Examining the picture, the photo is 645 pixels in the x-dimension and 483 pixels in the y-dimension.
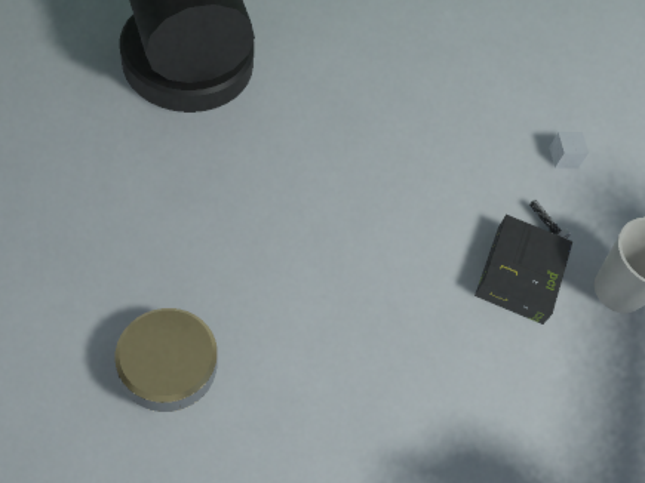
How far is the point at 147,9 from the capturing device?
0.76 metres

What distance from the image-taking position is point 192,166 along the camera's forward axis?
82.7cm

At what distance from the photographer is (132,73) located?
0.84 meters

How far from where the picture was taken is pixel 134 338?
694 millimetres

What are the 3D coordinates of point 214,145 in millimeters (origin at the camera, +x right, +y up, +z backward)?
(-111, 99, -842)

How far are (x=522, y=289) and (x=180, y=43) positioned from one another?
1.320 ft

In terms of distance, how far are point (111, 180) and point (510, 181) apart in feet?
1.36

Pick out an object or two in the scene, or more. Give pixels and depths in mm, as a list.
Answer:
- can (166, 359): 689 mm
- box (524, 270): 783 mm

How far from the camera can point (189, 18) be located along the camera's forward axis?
752 mm

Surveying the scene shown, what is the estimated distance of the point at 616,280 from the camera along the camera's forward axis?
763 mm

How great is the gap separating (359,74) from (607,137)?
0.954 ft

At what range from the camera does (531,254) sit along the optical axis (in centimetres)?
79.3

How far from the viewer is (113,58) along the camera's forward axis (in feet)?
2.89

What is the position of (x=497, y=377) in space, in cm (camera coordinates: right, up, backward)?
(16.4, -12.7, -75.5)

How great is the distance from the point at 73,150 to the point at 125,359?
24.7cm
